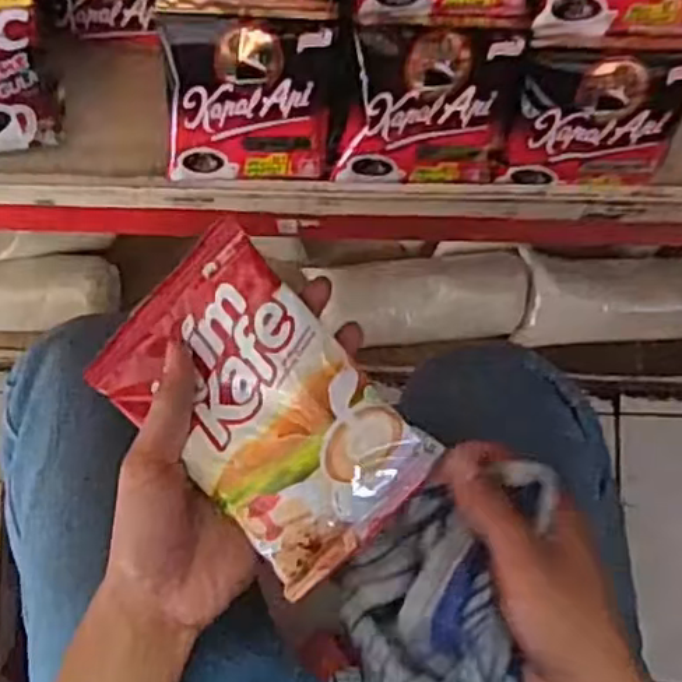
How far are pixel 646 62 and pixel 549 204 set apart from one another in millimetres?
86

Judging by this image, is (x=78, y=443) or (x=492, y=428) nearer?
(x=78, y=443)

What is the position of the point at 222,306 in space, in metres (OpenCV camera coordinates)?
(-0.057, -0.016, 0.400)

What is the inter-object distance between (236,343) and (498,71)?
197 millimetres

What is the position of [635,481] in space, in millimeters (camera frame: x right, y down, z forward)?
(334, 165, 993)

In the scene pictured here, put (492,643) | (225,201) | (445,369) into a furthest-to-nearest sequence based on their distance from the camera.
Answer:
(445,369), (225,201), (492,643)

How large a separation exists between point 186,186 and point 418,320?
0.433 meters

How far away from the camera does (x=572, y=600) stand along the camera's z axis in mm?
390

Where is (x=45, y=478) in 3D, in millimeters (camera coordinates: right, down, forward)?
(-168, 78, 449)

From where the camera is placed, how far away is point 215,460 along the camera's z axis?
0.390 meters

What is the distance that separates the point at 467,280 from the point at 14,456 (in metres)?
0.536

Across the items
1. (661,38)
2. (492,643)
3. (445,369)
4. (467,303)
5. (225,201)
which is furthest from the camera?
(467,303)

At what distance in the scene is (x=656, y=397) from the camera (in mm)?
985

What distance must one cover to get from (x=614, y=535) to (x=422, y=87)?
33.3 cm

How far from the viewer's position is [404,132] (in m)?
0.472

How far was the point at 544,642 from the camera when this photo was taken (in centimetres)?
38.6

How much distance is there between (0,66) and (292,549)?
11.73 inches

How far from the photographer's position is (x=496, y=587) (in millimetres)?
392

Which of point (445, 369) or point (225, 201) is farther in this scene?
point (445, 369)

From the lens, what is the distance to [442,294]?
2.883 ft

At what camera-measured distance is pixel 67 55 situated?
19.76 inches

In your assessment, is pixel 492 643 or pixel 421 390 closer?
pixel 492 643

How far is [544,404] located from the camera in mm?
557
